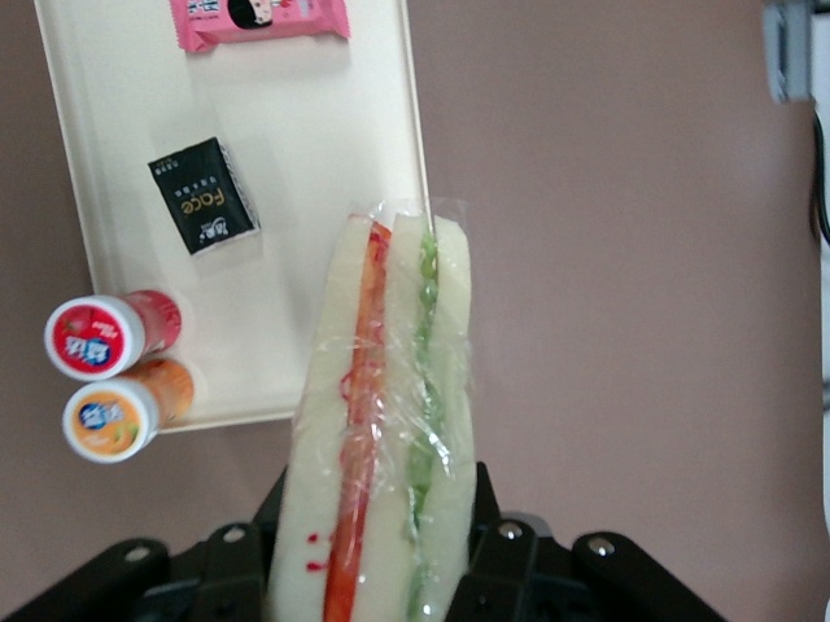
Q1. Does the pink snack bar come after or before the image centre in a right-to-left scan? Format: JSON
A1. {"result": "after"}

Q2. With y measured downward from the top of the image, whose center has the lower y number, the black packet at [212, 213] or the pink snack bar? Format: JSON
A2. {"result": "the pink snack bar"}

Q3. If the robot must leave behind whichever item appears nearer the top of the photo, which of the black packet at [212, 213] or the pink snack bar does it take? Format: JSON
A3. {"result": "the black packet"}

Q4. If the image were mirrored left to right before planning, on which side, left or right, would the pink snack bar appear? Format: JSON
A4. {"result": "right"}

